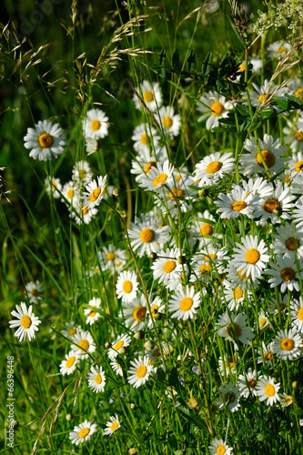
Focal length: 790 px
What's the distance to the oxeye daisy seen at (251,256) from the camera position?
84.6 cm
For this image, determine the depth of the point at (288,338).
87.9 cm
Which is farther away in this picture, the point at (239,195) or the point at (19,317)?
the point at (19,317)
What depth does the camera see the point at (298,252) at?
85.7 cm
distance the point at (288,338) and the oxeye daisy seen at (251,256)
10.8 cm
